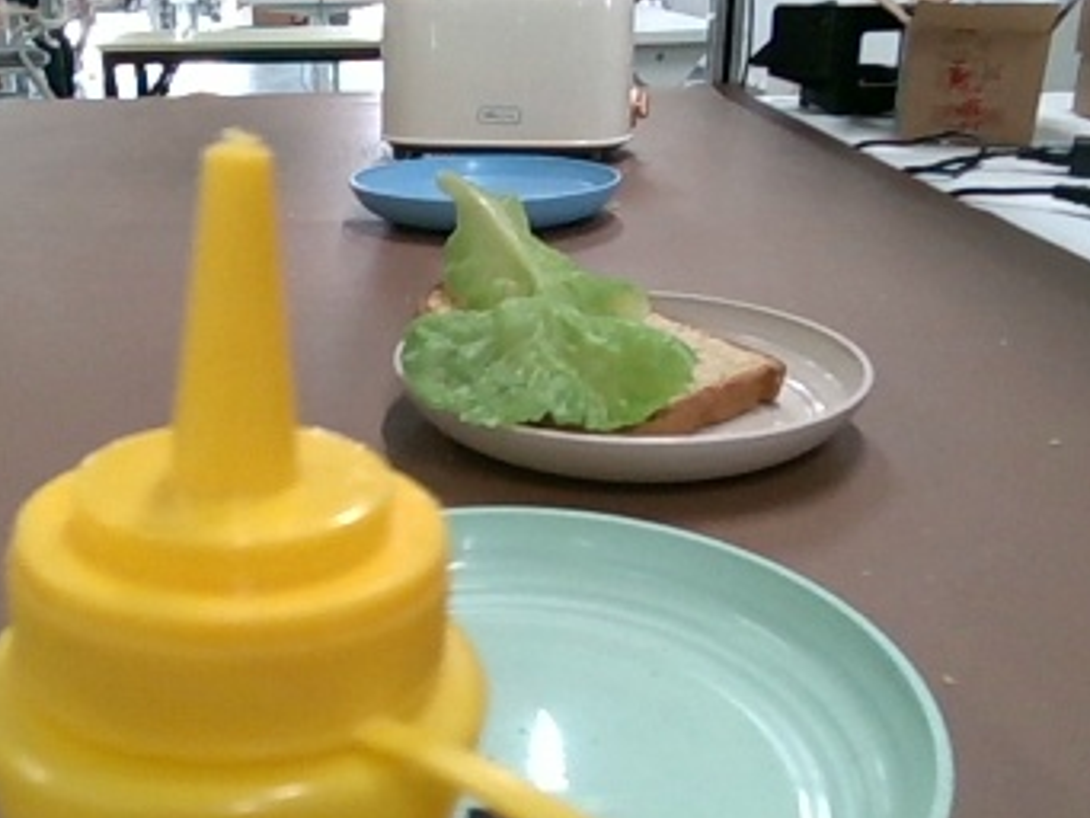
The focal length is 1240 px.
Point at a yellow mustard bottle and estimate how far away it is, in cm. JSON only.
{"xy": [228, 579], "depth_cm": 8.7}
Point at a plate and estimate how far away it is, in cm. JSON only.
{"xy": [704, 701], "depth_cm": 32.1}
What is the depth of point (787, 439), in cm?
44.9
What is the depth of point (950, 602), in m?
0.38
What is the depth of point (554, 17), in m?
1.06
